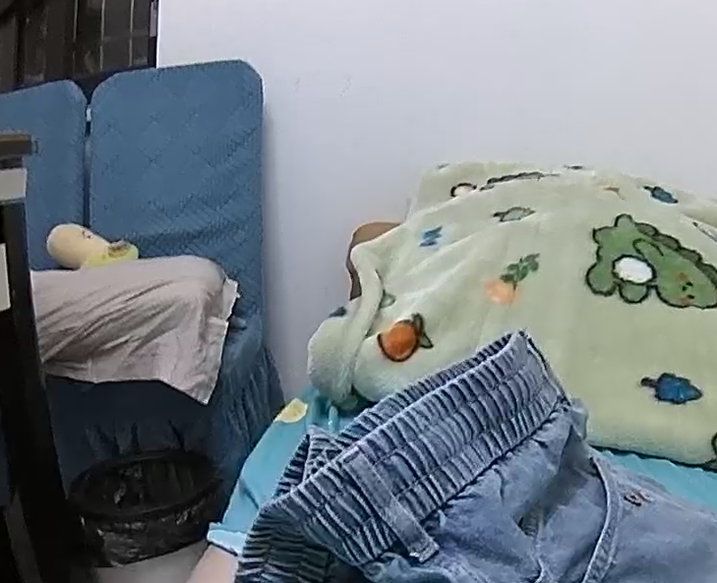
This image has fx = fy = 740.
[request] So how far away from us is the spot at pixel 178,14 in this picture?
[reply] 4.4 feet
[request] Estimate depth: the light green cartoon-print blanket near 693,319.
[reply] 2.4 feet
